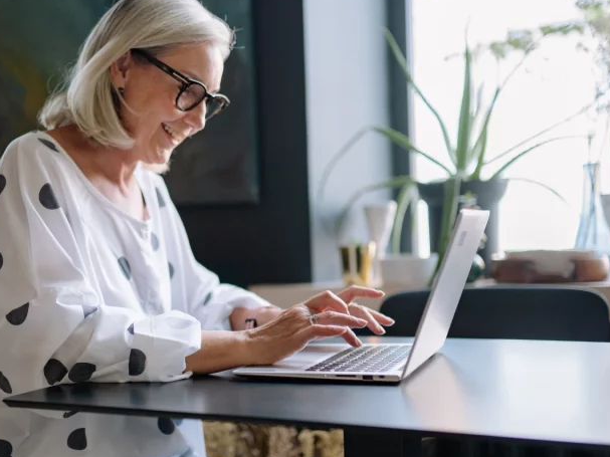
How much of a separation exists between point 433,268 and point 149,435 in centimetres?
105

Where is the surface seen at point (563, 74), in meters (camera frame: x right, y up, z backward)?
(0.68, 0.41, -2.48)

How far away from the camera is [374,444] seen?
3.16ft

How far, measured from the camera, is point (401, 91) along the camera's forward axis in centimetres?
273

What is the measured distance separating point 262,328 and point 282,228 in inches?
44.5

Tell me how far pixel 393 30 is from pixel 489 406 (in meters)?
1.92

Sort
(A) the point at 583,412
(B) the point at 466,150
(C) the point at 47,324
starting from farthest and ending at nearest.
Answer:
(B) the point at 466,150, (C) the point at 47,324, (A) the point at 583,412

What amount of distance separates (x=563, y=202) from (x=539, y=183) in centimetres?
26

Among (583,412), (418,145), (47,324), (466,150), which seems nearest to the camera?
(583,412)

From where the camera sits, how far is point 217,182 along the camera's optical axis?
93.3 inches

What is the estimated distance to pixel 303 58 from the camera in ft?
7.43

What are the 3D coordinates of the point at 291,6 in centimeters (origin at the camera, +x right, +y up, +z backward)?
(-3, 55, -228)

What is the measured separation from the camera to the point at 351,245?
2247 mm

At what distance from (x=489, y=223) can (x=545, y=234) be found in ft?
0.90

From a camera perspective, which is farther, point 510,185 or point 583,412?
point 510,185

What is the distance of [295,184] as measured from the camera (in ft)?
7.54

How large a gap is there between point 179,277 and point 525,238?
1206mm

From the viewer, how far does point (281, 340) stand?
46.2 inches

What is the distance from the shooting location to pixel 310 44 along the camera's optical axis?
7.50ft

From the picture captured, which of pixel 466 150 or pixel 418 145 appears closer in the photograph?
pixel 466 150

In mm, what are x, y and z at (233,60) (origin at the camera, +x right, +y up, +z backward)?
(-182, 428, -2319)

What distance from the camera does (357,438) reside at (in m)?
0.97

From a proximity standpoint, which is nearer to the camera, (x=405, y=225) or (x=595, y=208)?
(x=595, y=208)
